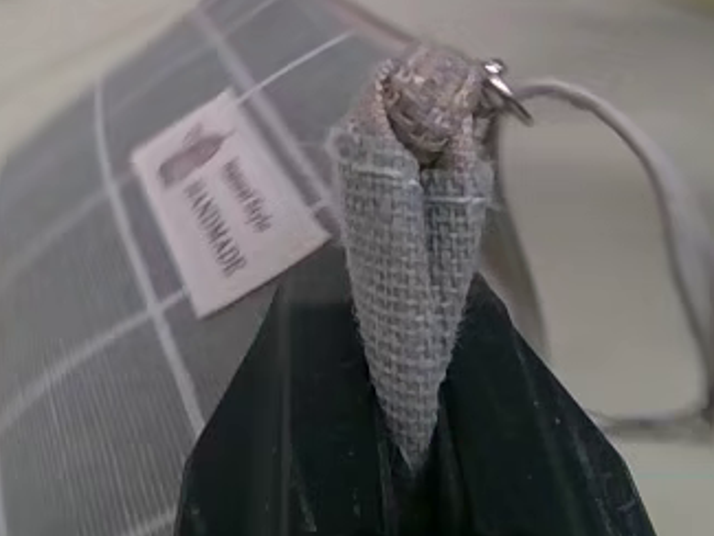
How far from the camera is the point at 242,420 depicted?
0.065m

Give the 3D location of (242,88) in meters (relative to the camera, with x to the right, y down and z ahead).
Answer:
(-0.023, -0.035, 0.168)

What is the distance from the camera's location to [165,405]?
0.129 m

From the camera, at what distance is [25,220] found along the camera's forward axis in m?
0.198

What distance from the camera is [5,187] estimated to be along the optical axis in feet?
0.721

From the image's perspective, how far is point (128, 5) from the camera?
15.54 inches

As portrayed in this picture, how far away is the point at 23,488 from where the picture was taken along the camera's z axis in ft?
0.472

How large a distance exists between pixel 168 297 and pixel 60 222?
5.6cm

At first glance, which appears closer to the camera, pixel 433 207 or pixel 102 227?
pixel 433 207

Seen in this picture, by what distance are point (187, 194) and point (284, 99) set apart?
25mm

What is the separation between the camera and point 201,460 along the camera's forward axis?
0.064 metres

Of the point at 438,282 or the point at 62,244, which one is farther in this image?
the point at 62,244

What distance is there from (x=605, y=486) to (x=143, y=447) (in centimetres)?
8.0

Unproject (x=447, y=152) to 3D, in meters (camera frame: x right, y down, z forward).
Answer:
(0.007, -0.009, 0.069)

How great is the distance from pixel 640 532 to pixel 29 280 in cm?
14.8

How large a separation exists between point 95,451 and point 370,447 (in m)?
0.085

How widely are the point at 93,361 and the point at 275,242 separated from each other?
4.2 centimetres

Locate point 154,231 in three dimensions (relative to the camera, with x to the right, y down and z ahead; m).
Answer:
(-0.037, -0.006, 0.155)

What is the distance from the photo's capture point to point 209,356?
12.7 centimetres

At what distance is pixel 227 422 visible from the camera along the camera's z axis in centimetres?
6.5

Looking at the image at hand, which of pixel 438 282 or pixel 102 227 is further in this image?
pixel 102 227
